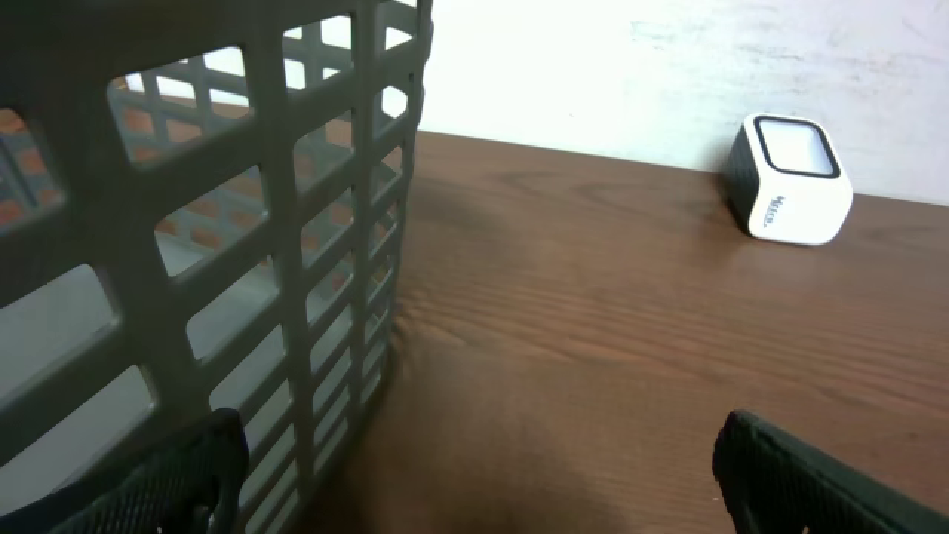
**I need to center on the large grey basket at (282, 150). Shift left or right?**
Left.

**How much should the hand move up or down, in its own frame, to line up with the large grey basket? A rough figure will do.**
Up by 47 mm.

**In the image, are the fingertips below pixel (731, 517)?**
No.

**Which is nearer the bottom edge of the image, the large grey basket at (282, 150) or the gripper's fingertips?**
The gripper's fingertips.

